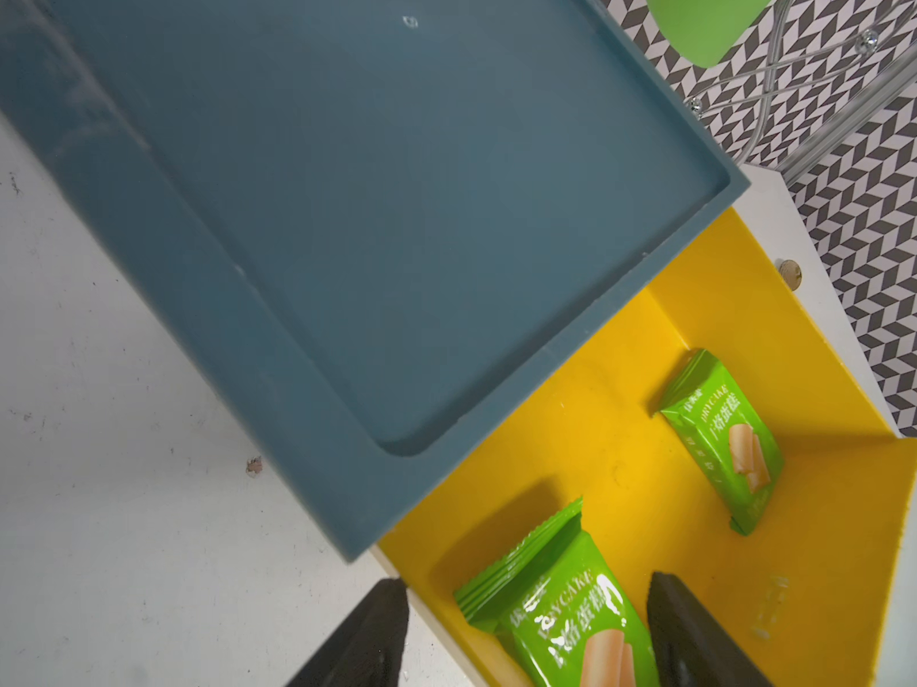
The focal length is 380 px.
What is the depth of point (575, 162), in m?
0.150
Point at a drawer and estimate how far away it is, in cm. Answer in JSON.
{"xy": [613, 426], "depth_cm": 20.8}
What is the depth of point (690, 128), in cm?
17.6
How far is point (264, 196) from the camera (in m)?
0.093
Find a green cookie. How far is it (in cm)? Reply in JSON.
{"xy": [564, 619], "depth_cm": 15.3}
